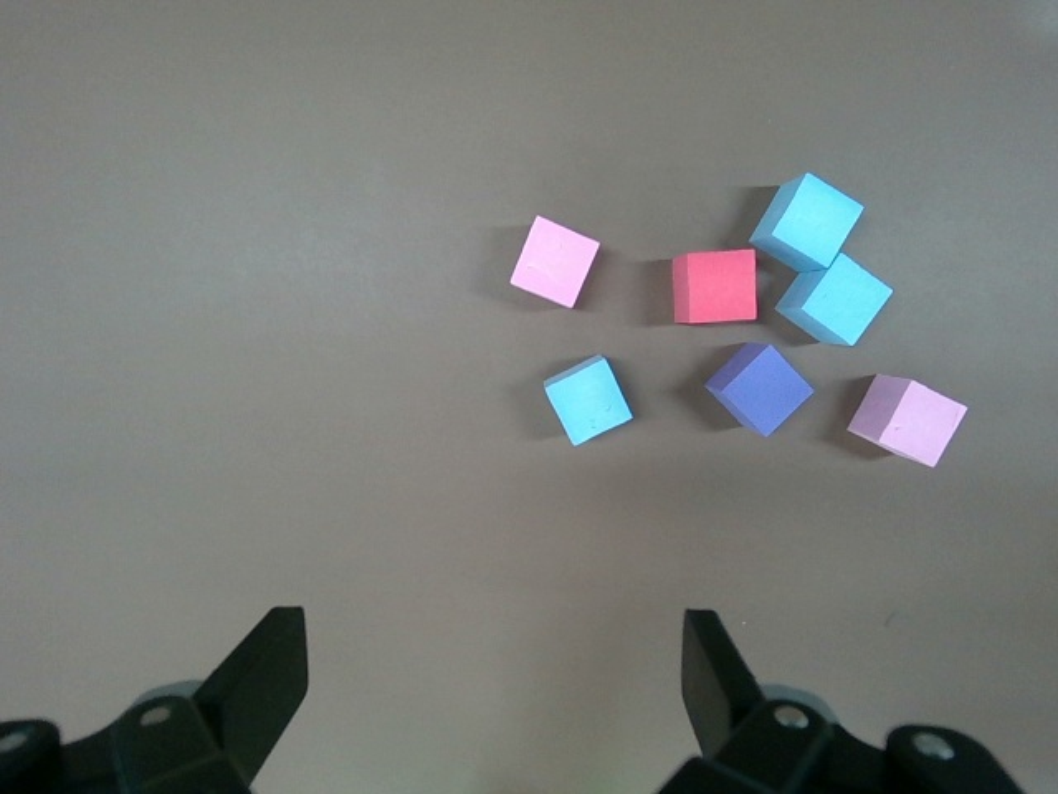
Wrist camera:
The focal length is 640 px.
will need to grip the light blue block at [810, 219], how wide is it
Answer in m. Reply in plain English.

Edge to edge, the light blue block at [810, 219] spans 0.072 m.

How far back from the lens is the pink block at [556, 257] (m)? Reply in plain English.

From the lens, the pink block at [556, 257] is about 0.561 m away.

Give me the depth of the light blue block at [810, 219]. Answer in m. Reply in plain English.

The light blue block at [810, 219] lies at roughly 0.558 m from the camera.

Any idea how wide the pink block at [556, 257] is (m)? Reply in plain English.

The pink block at [556, 257] is roughly 0.059 m across.

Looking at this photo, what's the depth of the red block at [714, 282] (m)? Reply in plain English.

The red block at [714, 282] sits 0.565 m from the camera.

